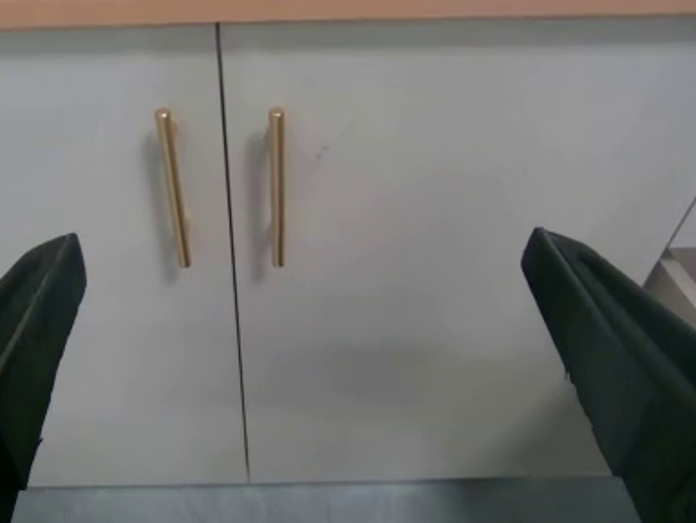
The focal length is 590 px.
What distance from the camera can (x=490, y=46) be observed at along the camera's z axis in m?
0.426

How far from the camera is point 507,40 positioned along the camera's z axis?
1.394 ft

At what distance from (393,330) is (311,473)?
31.9 cm

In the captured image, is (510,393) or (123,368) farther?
(510,393)

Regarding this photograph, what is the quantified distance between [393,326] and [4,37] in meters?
0.437

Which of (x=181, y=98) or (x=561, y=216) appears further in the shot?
(x=561, y=216)

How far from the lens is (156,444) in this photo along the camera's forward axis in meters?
0.730

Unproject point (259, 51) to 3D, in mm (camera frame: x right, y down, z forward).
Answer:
(-61, -142, 400)

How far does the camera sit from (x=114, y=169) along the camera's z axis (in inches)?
17.45

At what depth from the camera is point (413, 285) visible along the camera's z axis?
590 millimetres

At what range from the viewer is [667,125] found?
50.4cm

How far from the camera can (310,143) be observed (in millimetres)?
459

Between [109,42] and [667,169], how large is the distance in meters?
0.454

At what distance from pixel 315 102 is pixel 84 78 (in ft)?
0.535

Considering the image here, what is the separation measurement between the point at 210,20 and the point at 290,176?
145mm

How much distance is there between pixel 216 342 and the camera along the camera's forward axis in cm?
61.0

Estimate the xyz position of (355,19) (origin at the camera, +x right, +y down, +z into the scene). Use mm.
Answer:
(3, -151, 377)

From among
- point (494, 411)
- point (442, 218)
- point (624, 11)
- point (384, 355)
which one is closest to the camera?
point (624, 11)

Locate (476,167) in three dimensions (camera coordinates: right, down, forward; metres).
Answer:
(0.101, -0.076, 0.501)

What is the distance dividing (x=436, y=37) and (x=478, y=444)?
0.586 m

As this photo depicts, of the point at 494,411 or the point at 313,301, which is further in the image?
the point at 494,411

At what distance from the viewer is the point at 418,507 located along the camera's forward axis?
0.964m

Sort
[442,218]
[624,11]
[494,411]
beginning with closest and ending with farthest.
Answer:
[624,11] → [442,218] → [494,411]
